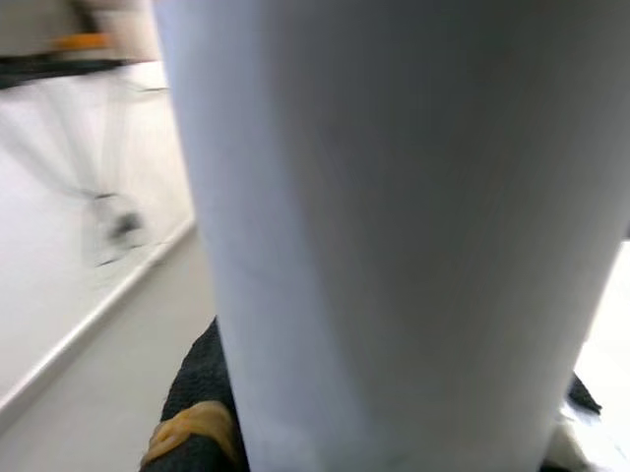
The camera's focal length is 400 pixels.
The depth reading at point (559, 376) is 2.2in.
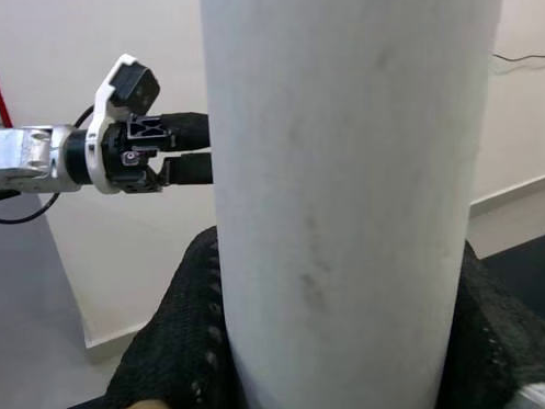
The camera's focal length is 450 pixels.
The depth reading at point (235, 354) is 2.5in.
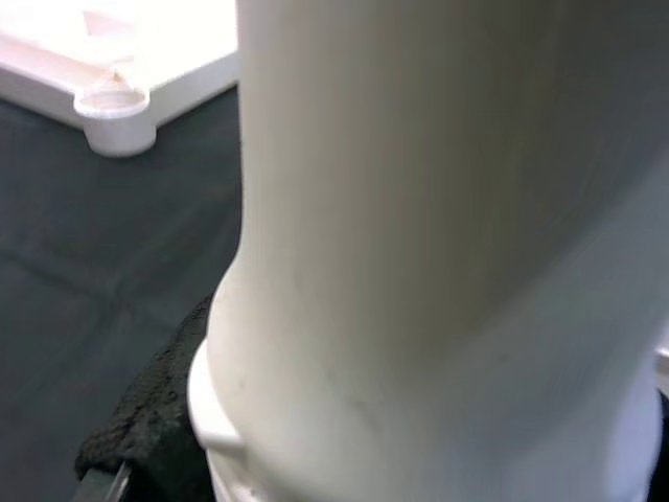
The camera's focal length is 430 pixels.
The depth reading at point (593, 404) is 2.2in.
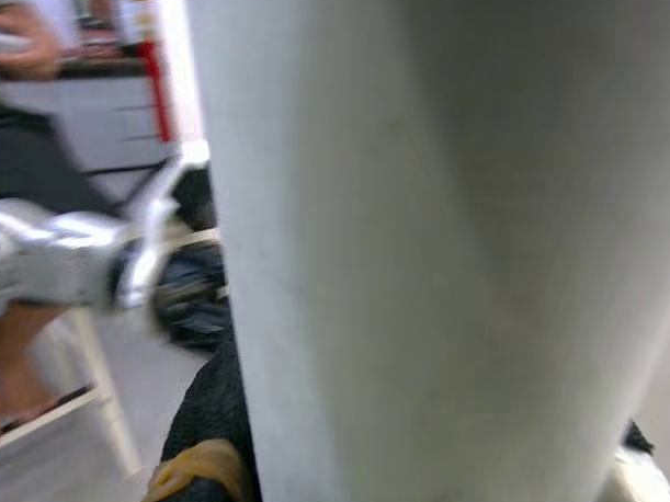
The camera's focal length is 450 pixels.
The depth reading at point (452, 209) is 1.8in.
